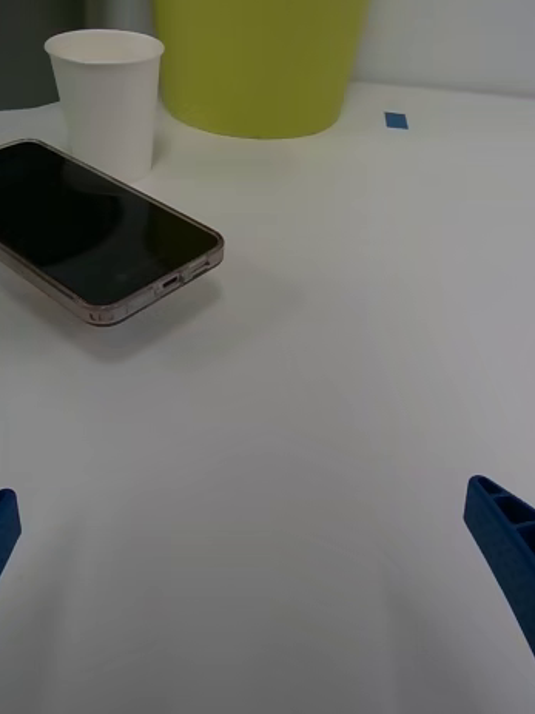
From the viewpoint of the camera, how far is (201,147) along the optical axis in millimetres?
452

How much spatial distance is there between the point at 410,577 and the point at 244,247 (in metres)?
0.21

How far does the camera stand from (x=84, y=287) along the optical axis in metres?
0.25

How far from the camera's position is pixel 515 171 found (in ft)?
1.54

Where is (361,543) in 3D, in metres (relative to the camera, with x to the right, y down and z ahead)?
(0.033, 0.065, 0.215)

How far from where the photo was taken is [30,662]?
0.17 m

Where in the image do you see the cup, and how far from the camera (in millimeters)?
(104,96), 346 millimeters

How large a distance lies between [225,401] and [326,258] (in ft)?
0.43

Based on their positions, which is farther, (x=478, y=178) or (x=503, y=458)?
(x=478, y=178)

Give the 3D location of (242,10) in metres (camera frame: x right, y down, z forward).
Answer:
(-0.017, -0.241, 0.405)

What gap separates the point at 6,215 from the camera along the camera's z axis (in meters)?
0.28

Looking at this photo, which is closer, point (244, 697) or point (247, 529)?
point (244, 697)

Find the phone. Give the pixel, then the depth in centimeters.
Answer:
(68, 224), 28.1 centimeters

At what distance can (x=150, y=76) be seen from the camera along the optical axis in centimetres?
35.5

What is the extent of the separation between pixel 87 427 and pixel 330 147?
1.073ft

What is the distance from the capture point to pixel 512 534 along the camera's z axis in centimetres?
12.4

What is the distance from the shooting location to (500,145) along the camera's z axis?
508 mm

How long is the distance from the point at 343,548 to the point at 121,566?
7.5 cm
